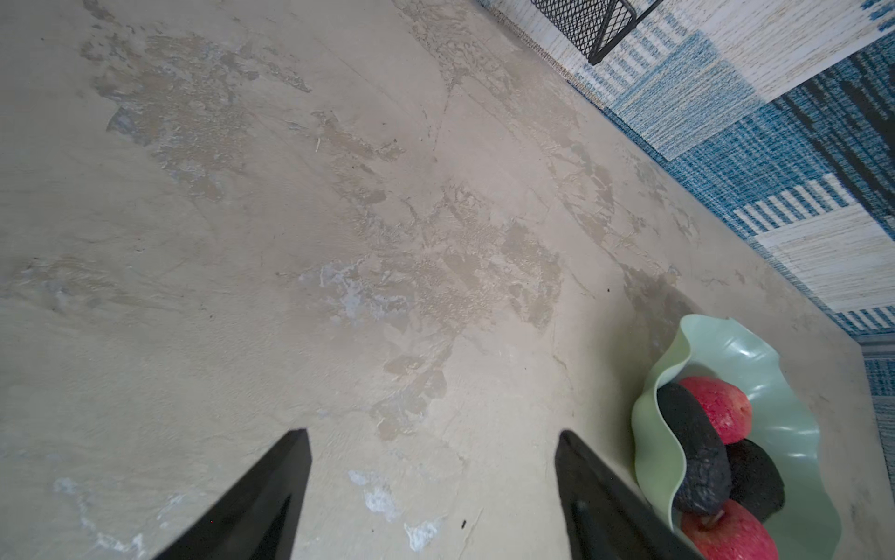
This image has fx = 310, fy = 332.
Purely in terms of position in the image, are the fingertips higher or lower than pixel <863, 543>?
Higher
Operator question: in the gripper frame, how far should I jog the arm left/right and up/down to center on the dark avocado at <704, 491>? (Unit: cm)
20.3 cm right, 15.2 cm down
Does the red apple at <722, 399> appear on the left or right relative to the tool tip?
Right
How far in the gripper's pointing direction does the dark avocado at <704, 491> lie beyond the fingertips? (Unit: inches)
Approximately 3.0 in
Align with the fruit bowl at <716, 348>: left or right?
Right
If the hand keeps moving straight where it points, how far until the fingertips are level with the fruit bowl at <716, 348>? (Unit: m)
Approximately 0.176 m
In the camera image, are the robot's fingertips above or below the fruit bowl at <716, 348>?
Below
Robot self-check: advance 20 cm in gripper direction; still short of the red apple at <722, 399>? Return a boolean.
False
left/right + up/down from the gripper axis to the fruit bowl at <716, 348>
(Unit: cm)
28.1 cm right, 11.2 cm down
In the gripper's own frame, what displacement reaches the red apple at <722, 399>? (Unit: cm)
26.2 cm right, 13.3 cm down, 13.7 cm forward
